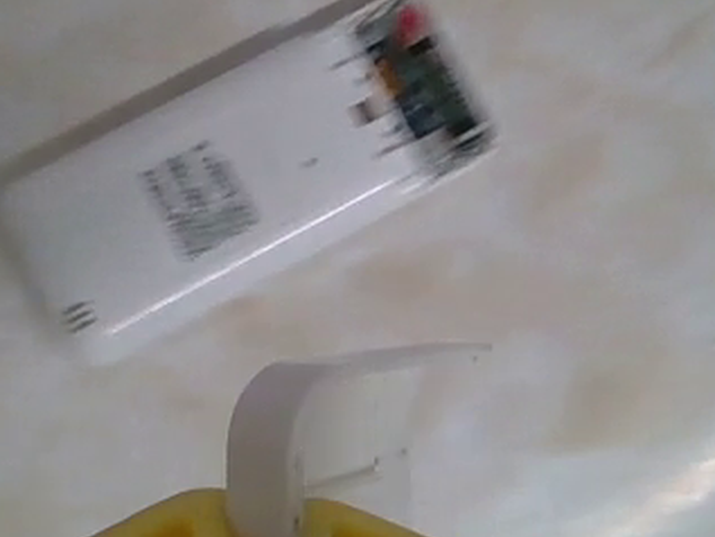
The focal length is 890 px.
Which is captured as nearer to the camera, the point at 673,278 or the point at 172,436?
the point at 172,436

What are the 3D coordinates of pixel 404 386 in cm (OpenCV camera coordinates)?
(1.2, 3.2, 24.5)

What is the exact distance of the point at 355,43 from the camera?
23.1cm

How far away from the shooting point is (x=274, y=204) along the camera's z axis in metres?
0.224

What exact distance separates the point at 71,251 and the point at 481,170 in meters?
0.114

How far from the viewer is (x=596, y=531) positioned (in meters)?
0.253

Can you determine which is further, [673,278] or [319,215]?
[673,278]

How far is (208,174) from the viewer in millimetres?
221

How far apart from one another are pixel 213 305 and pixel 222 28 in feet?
0.252

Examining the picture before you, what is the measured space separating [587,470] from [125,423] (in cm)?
12.6

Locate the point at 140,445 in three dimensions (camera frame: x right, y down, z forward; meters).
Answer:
(-0.058, 0.047, 0.233)

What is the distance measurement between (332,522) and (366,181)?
15.0 cm

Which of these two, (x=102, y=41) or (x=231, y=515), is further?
(x=102, y=41)

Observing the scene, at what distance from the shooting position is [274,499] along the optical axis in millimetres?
82

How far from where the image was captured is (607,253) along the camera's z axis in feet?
0.843

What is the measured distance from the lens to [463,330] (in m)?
0.249

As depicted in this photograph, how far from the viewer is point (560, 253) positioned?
10.03 inches
